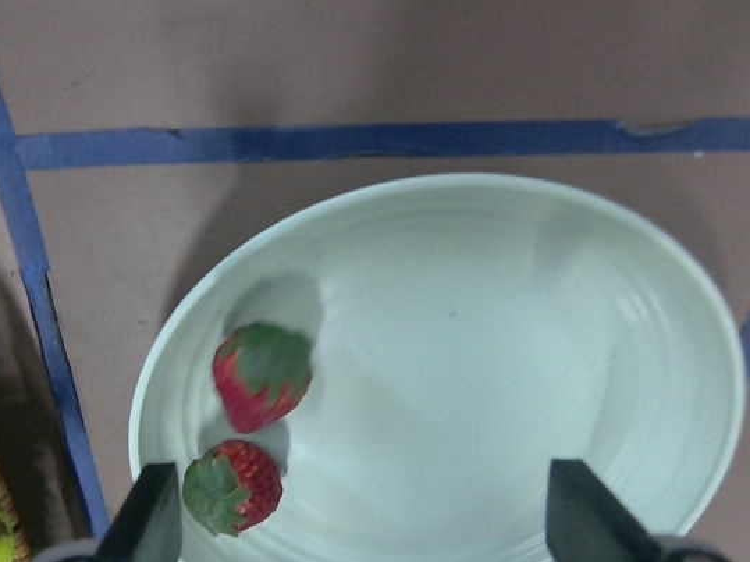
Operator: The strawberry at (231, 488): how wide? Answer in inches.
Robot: 1.2 in
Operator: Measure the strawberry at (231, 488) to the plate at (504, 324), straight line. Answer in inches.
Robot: 4.0 in
